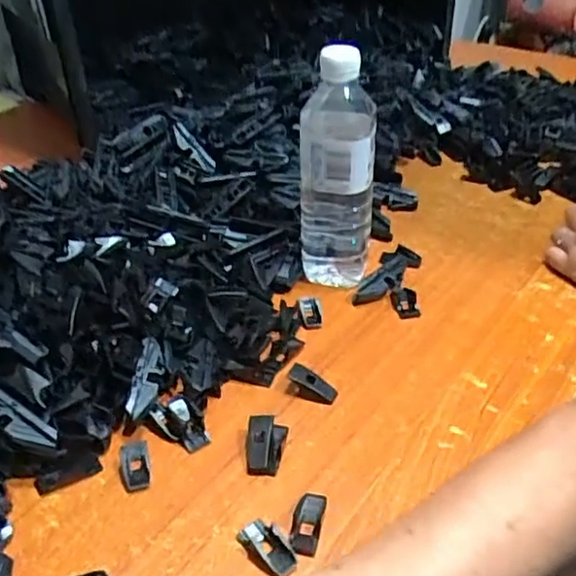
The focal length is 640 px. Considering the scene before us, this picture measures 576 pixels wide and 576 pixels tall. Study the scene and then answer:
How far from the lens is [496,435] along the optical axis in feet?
1.516

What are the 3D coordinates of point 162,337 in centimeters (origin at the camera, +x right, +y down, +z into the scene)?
(-9.9, 3.9, 51.2)

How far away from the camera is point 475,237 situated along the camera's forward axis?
69.4cm

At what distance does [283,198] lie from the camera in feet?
2.323

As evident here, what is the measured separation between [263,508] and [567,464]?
20.1 centimetres

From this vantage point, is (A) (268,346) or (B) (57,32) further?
(B) (57,32)

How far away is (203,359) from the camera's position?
0.506 meters

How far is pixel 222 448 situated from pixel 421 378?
0.170 metres

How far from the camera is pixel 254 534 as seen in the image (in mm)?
397

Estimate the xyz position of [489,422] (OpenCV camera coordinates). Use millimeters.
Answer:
(151, 101, 470)

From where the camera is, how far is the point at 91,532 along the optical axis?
408 millimetres

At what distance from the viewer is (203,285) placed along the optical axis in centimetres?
56.3

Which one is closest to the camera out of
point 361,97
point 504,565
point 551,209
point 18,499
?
point 504,565

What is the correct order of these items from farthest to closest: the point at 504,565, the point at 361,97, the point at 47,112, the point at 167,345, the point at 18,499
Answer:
1. the point at 47,112
2. the point at 361,97
3. the point at 167,345
4. the point at 18,499
5. the point at 504,565

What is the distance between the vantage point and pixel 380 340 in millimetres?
555

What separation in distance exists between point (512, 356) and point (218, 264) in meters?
0.277

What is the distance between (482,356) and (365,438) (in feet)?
0.453

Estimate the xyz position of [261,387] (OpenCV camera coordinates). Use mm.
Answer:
(-21, 80, 510)

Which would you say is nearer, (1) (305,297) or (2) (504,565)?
(2) (504,565)

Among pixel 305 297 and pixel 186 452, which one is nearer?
pixel 186 452

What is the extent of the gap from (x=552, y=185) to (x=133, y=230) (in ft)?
1.641

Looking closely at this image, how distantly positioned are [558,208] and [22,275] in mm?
571

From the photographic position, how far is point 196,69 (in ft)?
3.373
